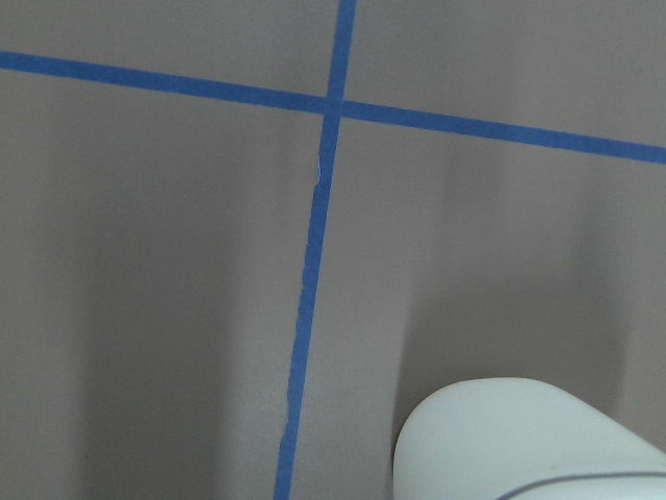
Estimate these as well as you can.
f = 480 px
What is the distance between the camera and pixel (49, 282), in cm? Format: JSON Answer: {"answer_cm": 28.8}
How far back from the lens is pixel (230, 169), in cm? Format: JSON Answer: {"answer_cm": 28.6}
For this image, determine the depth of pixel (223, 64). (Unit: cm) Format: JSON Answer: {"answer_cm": 28.1}
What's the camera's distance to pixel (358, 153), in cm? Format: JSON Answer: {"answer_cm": 28.9}
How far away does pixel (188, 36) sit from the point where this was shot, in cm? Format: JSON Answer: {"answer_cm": 27.8}
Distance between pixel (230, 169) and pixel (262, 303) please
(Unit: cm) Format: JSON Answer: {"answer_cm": 8.3}
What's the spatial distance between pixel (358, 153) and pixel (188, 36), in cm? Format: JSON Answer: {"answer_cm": 11.9}
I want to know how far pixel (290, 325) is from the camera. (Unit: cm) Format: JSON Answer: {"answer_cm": 29.7}
